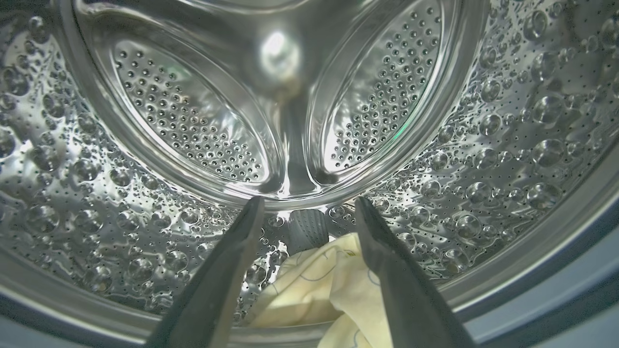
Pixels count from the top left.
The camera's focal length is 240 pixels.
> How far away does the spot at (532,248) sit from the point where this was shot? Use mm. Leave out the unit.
130
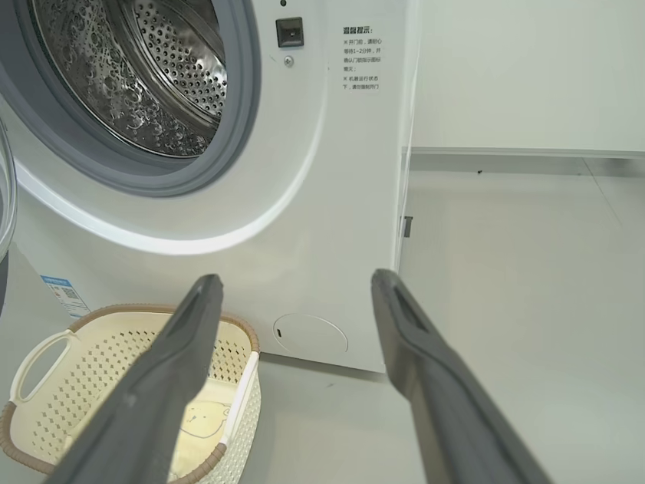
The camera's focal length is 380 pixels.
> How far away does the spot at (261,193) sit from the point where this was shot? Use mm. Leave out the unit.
413
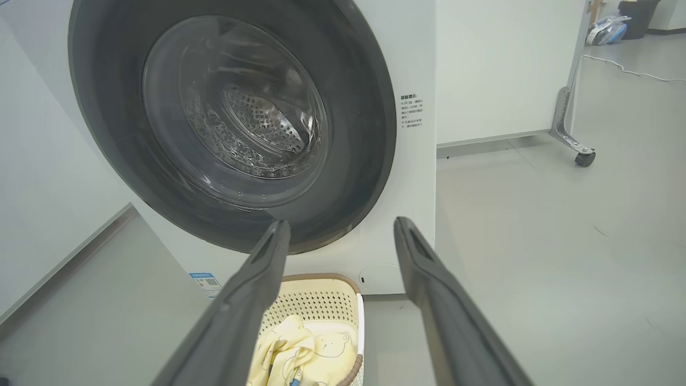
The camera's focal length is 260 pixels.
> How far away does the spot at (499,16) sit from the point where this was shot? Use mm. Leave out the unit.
789
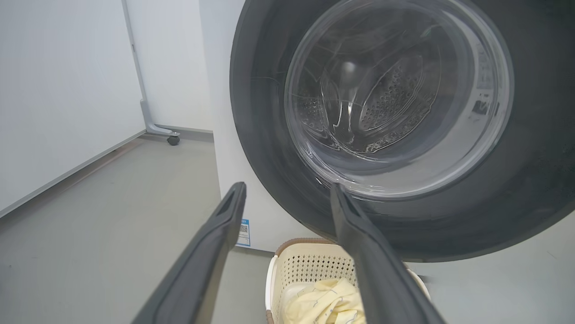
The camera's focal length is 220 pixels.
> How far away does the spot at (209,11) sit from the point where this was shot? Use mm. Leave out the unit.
338
